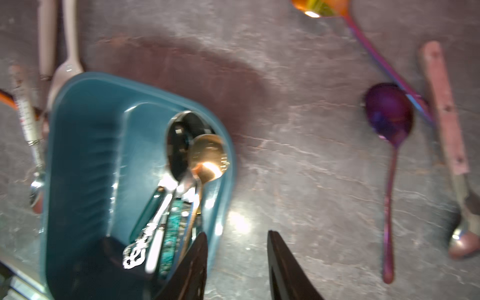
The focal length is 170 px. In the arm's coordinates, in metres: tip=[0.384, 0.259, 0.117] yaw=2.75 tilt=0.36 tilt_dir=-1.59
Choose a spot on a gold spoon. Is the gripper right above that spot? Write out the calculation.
Gold spoon: pixel (207, 155)
Spot straight below the gripper: (250, 181)
Error right in the picture ≈ -0.036 m
Error up in the picture ≈ 0.035 m
Picture right, in the arm's axes = (cos(yaw), sin(yaw)) = (cos(2.75), sin(2.75)) = (-0.924, 0.382)
Picture up, in the arm's axes = (-sin(yaw), cos(yaw)) = (-0.382, -0.924)
Move = error right * picture right + error up * picture up = -0.036 * (-0.924, 0.382) + 0.035 * (-0.382, -0.924) = (0.020, -0.046) m
Target = tip + move = (0.384, 0.259) + (0.020, -0.046) = (0.404, 0.213) m
Distance to move = sqrt(0.020^2 + (-0.046)^2) = 0.050 m
Lined up (within 0.02 m)? 0.050 >= 0.02, so no
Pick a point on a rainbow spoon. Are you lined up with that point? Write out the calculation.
Rainbow spoon: pixel (370, 49)
Spot straight below the gripper: (250, 181)
Error right in the picture ≈ 0.112 m
Error up in the picture ≈ 0.127 m
Picture right, in the arm's axes = (cos(yaw), sin(yaw)) = (cos(2.75), sin(2.75)) = (-0.924, 0.382)
Picture up, in the arm's axes = (-sin(yaw), cos(yaw)) = (-0.382, -0.924)
Move = error right * picture right + error up * picture up = 0.112 * (-0.924, 0.382) + 0.127 * (-0.382, -0.924) = (-0.152, -0.075) m
Target = tip + move = (0.384, 0.259) + (-0.152, -0.075) = (0.232, 0.184) m
Distance to move = sqrt((-0.152)^2 + (-0.075)^2) = 0.169 m
Lined up (within 0.02 m)? 0.169 >= 0.02, so no
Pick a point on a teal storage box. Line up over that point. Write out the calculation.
Teal storage box: pixel (65, 135)
Spot straight below the gripper: (250, 181)
Error right in the picture ≈ -0.167 m
Error up in the picture ≈ 0.051 m
Picture right, in the arm's axes = (cos(yaw), sin(yaw)) = (cos(2.75), sin(2.75)) = (-0.924, 0.382)
Picture up, in the arm's axes = (-sin(yaw), cos(yaw)) = (-0.382, -0.924)
Move = error right * picture right + error up * picture up = -0.167 * (-0.924, 0.382) + 0.051 * (-0.382, -0.924) = (0.135, -0.111) m
Target = tip + move = (0.384, 0.259) + (0.135, -0.111) = (0.519, 0.148) m
Distance to move = sqrt(0.135^2 + (-0.111)^2) = 0.175 m
Lined up to begin with (within 0.02 m)? 0.175 >= 0.02, so no
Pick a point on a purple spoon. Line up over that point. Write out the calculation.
Purple spoon: pixel (389, 114)
Spot straight below the gripper: (250, 181)
Error right in the picture ≈ 0.128 m
Error up in the picture ≈ 0.071 m
Picture right, in the arm's axes = (cos(yaw), sin(yaw)) = (cos(2.75), sin(2.75)) = (-0.924, 0.382)
Picture up, in the arm's axes = (-sin(yaw), cos(yaw)) = (-0.382, -0.924)
Move = error right * picture right + error up * picture up = 0.128 * (-0.924, 0.382) + 0.071 * (-0.382, -0.924) = (-0.145, -0.017) m
Target = tip + move = (0.384, 0.259) + (-0.145, -0.017) = (0.239, 0.242) m
Distance to move = sqrt((-0.145)^2 + (-0.017)^2) = 0.146 m
Lined up to begin with (within 0.02 m)? 0.146 >= 0.02, so no
